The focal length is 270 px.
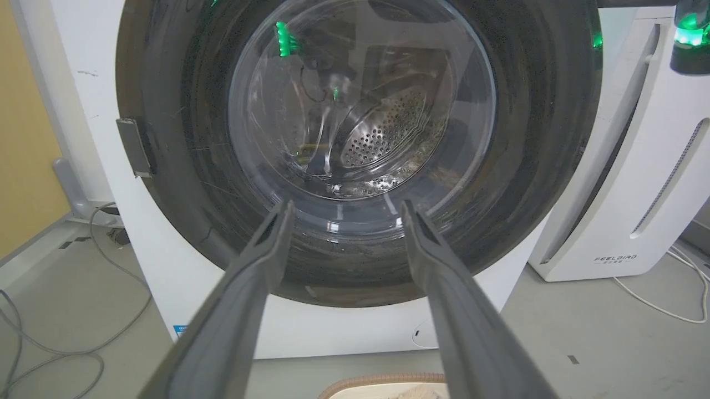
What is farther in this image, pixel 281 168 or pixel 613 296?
pixel 613 296

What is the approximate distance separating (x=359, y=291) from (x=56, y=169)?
0.97 metres

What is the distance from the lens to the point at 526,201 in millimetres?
333

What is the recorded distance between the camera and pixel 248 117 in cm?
31.9

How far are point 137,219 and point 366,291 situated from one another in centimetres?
32.2

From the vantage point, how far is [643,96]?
50.6cm

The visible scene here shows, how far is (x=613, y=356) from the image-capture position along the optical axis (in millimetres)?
585

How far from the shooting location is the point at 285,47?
0.29m

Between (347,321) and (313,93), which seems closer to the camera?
(313,93)

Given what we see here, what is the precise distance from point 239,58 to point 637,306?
1.11 m

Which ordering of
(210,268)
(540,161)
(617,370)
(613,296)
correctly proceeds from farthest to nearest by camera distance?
1. (613,296)
2. (617,370)
3. (210,268)
4. (540,161)

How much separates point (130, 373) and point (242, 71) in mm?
616

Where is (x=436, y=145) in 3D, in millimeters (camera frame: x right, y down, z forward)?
(120, -65, 380)

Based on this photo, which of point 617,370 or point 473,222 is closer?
point 473,222

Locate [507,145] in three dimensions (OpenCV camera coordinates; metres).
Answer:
(0.188, -0.056, 0.322)

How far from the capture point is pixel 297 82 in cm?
31.9

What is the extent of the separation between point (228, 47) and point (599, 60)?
14.24 inches

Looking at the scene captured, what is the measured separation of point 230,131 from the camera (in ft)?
1.02

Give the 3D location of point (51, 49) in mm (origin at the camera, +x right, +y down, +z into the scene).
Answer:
(-786, -378, 663)

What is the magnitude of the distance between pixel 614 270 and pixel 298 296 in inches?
36.80

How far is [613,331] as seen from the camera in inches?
25.26

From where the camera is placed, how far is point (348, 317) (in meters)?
0.48

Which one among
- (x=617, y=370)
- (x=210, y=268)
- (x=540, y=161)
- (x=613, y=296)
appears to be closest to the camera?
(x=540, y=161)
